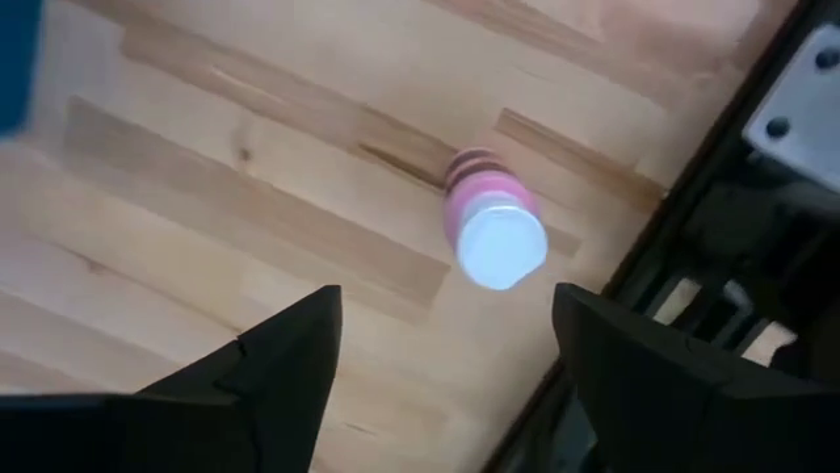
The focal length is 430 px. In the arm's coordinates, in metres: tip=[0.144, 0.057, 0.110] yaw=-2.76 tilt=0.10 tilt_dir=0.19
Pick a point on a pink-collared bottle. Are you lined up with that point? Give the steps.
Pink-collared bottle: pixel (496, 237)
Spot straight below the gripper: (460, 270)
Error right in the picture ≈ 0.011 m
Error up in the picture ≈ 0.011 m
Picture right, in the arm's axes = (cos(yaw), sin(yaw)) = (cos(-2.76), sin(-2.76)) = (-0.928, -0.372)
Picture up, in the arm's axes = (-sin(yaw), cos(yaw)) = (0.372, -0.928)
Move = error right × picture right + error up × picture up = 0.011 × (-0.928, -0.372) + 0.011 × (0.372, -0.928) = (-0.006, -0.014) m
Goal = tip + move = (0.144, 0.057) + (-0.006, -0.014) = (0.138, 0.043) m
Distance to move = √((-0.006)² + (-0.014)²) = 0.015 m
Lined up (within 0.02 m)? 0.015 < 0.02, so yes
